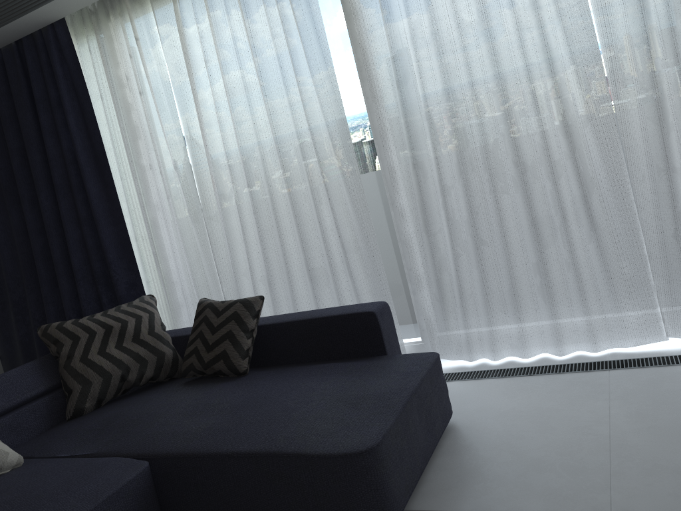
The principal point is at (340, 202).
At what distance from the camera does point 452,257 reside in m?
3.03

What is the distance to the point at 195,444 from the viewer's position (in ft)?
6.78

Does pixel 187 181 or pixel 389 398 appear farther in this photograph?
pixel 187 181

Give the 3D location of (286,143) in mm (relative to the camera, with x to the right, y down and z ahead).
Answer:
(-314, -345, 3402)

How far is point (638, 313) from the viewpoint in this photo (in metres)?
2.71

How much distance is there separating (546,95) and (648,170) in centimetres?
56

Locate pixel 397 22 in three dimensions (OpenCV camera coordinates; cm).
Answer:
(29, -92, 299)

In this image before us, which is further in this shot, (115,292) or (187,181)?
(115,292)

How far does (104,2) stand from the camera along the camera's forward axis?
12.5 feet

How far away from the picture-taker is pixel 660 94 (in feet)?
8.27

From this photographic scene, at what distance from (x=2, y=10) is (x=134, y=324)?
2.09m

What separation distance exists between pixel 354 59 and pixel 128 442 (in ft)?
7.14

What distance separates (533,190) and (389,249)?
895 mm

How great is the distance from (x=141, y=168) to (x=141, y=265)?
66 cm

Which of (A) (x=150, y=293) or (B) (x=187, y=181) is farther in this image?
(A) (x=150, y=293)

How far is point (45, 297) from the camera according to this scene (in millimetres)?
4233

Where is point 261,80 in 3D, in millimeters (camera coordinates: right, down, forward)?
(-455, -703, 3364)

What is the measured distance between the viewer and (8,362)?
4572 mm

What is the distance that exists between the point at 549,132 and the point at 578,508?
5.40ft

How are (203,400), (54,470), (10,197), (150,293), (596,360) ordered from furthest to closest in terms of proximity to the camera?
(10,197) → (150,293) → (596,360) → (203,400) → (54,470)

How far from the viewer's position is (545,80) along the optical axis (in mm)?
2764

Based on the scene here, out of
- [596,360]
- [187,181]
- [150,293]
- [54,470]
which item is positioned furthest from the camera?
[150,293]

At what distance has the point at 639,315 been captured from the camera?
2713 millimetres
